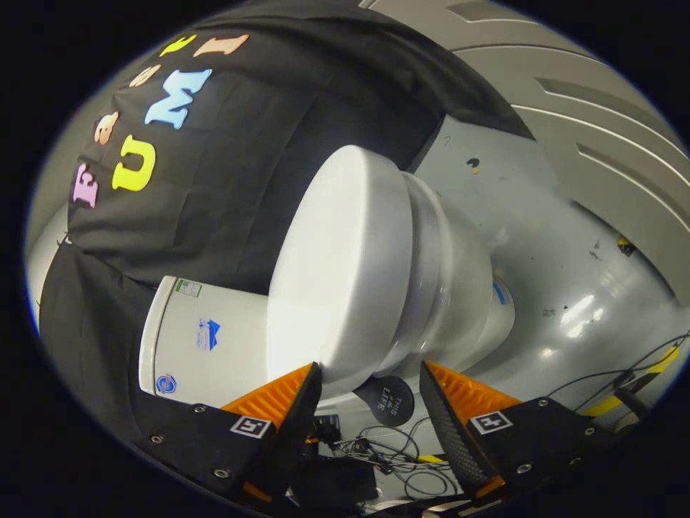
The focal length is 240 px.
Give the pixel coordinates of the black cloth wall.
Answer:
(228, 165)

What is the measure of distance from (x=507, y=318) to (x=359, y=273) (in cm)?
43.0

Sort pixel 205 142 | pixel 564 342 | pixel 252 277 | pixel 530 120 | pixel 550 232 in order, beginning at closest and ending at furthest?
pixel 530 120, pixel 564 342, pixel 550 232, pixel 205 142, pixel 252 277

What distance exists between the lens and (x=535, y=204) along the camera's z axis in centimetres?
42.9

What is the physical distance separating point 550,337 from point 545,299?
97 millimetres

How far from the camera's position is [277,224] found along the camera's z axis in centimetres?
99.4

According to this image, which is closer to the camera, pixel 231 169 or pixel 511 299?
pixel 511 299

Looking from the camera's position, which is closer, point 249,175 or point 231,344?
point 231,344

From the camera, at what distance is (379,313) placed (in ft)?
0.430

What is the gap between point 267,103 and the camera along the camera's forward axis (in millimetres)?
712

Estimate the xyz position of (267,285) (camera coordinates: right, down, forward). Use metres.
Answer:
(-0.393, 0.147, 1.141)

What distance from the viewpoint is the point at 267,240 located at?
102.4 cm

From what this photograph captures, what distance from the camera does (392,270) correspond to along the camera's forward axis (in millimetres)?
134

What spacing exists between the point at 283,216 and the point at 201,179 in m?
0.436

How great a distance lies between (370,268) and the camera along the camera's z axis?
5.15 inches

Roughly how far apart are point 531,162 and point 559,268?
0.356 m

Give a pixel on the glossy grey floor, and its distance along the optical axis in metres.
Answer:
(553,237), 0.378 metres

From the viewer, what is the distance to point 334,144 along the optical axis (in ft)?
2.781

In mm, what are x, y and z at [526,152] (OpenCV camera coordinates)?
(508, -367, 463)
